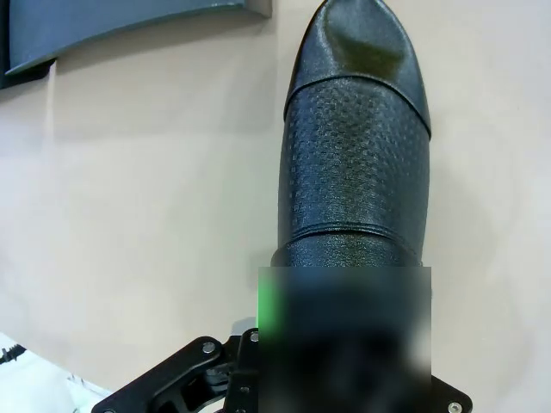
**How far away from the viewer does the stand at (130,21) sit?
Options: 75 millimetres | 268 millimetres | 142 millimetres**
142 millimetres

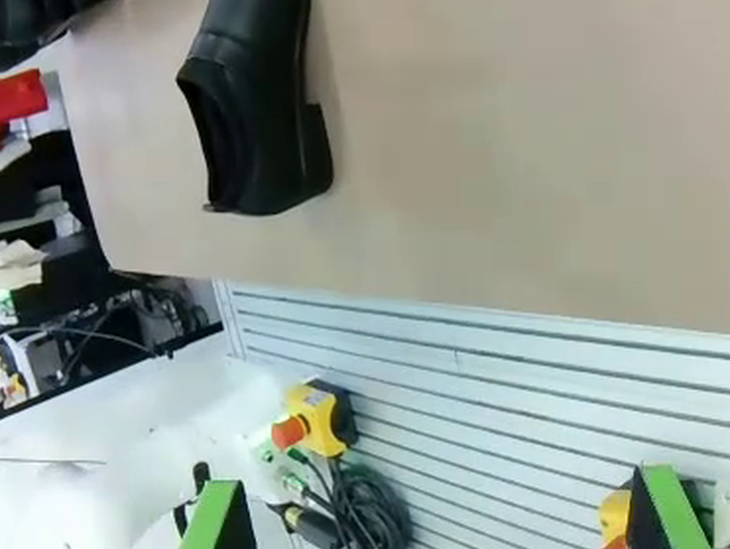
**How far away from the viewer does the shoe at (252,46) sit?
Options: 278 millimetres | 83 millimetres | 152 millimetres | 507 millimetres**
507 millimetres

